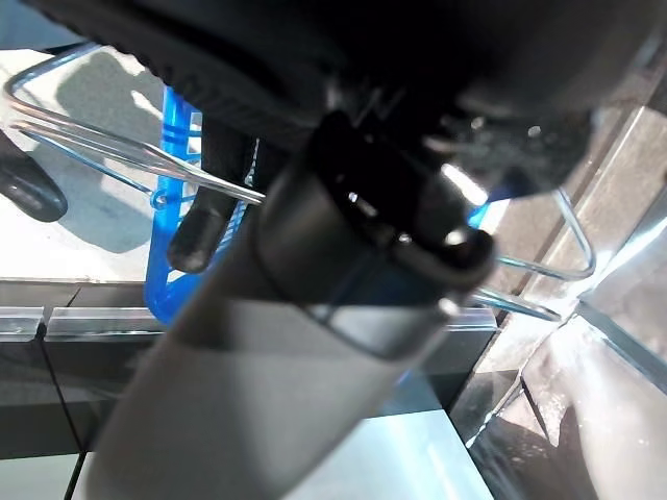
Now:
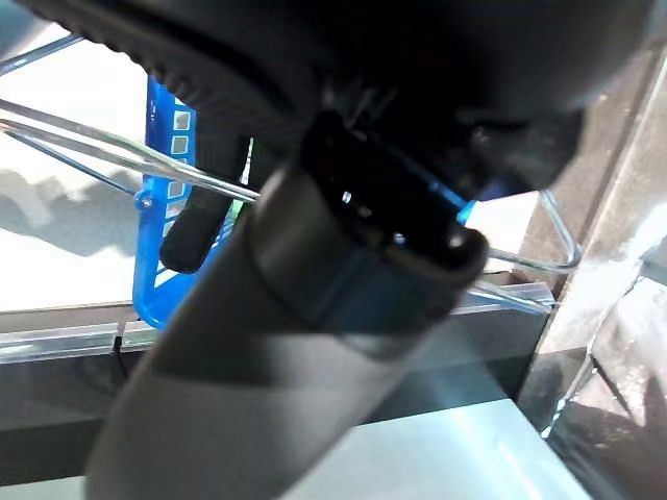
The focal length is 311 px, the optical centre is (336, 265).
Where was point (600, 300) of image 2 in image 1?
[537, 330]
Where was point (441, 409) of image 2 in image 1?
[379, 415]
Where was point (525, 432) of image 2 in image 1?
[452, 441]
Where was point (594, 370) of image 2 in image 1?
[522, 390]
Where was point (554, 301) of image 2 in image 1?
[497, 327]
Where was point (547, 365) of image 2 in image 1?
[482, 382]
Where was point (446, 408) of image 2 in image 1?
[384, 414]
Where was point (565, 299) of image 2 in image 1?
[506, 326]
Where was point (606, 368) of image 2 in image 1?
[532, 391]
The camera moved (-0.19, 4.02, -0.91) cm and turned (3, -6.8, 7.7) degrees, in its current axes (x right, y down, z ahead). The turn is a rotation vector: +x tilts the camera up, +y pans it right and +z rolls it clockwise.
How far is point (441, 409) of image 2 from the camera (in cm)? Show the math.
Same point in image 1: (379, 415)
Lens distortion: small
Without the rotation = (379, 415) rotated by (-3, 6.8, -7.7) degrees = (441, 430)
Shift in y = 430 - 409 = 21 px
Pixels from centre = 430 - 265 = 165 px
Depth = (focal length * move down - pixels from centre * move ahead) / shift = (311 * 4.02 - 165 * (-0.91)) / 21 = (1250.22 - (-150.15)) / 21 = 1400.37 / 21 = 66.7 cm
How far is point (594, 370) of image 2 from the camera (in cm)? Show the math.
Same point in image 1: (522, 390)
Lens distortion: small
Without the rotation = (522, 390) rotated by (-3, 6.8, -7.7) degrees = (600, 390)
Shift in y = 390 - 370 = 20 px
Pixels from centre = 390 - 265 = 125 px
Depth = (focal length * move down - pixels from centre * move ahead) / shift = (311 * 4.02 - 125 * (-0.91)) / 20 = (1250.22 - (-113.75)) / 20 = 1363.97 / 20 = 68.2 cm
